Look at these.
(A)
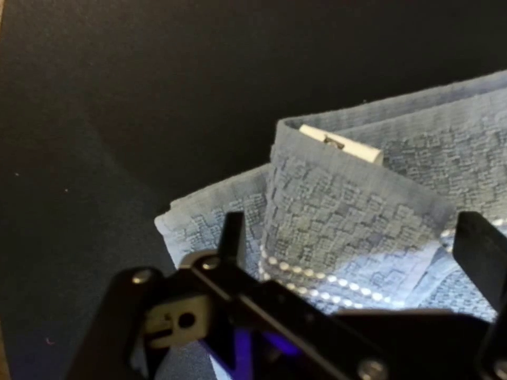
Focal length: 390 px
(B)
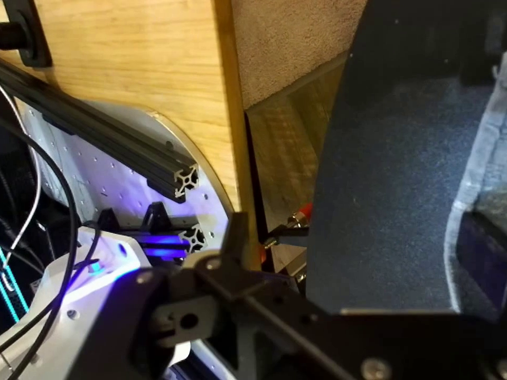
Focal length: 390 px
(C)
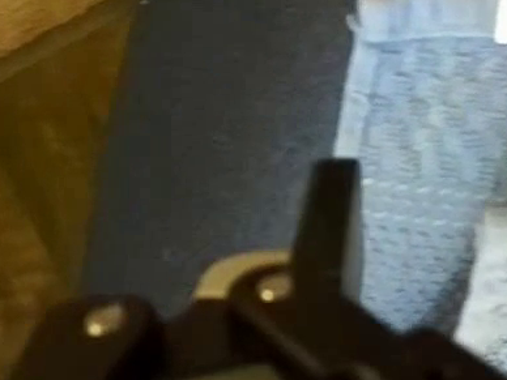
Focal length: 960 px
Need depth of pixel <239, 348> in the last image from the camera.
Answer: Around 0.114 meters.
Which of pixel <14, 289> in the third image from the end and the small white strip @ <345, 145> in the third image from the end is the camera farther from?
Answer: Pixel <14, 289> in the third image from the end.
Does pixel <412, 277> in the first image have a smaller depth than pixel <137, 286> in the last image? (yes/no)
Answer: Yes.
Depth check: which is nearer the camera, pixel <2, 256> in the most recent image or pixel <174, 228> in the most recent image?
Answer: Pixel <174, 228> in the most recent image.
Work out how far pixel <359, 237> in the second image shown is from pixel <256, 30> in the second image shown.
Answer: Around 1.059 meters.
